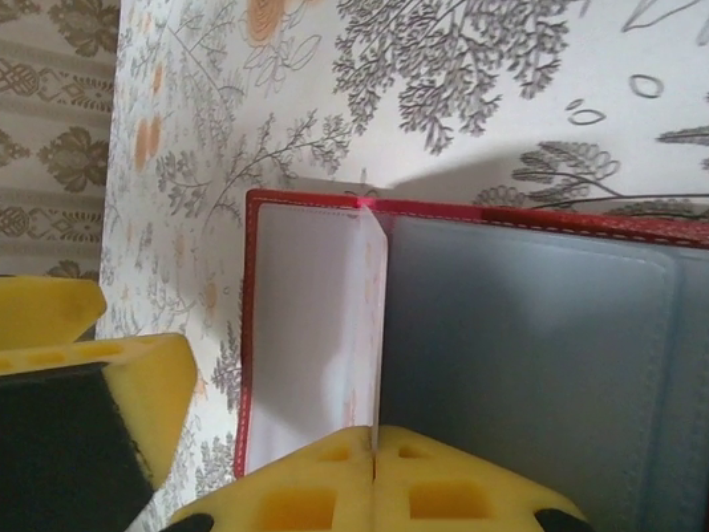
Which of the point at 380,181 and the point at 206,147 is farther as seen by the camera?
the point at 206,147

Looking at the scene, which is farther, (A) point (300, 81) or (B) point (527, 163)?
(A) point (300, 81)

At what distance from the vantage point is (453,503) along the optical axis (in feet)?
0.238

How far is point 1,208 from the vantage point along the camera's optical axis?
51.8 cm

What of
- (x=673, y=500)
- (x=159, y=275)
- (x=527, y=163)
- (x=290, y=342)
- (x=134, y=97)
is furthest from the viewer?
(x=134, y=97)

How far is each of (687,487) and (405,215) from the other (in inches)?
2.72

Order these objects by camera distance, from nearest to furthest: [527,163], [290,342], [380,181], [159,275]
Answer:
[527,163], [380,181], [290,342], [159,275]

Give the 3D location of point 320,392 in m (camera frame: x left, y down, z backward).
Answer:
(0.009, 0.035, -0.145)

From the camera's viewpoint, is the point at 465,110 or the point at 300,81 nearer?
the point at 465,110

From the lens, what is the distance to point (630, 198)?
0.079 metres

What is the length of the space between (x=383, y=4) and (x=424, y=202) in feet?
0.203

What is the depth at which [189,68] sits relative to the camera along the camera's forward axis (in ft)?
0.932

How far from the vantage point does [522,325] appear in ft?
0.281

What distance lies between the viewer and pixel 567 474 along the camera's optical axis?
7.9 centimetres

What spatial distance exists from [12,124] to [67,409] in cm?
51.5

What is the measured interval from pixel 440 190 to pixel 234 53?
15.3cm

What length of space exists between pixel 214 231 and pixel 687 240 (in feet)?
0.665

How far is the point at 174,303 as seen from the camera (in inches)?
11.30

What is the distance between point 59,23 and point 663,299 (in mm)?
618

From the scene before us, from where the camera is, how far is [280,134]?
18.4 cm

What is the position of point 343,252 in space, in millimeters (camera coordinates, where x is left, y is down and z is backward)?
(3, -3, -132)

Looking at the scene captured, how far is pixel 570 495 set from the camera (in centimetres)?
7.9

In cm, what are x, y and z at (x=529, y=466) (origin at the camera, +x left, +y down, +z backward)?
(-2.9, 3.3, -8.5)
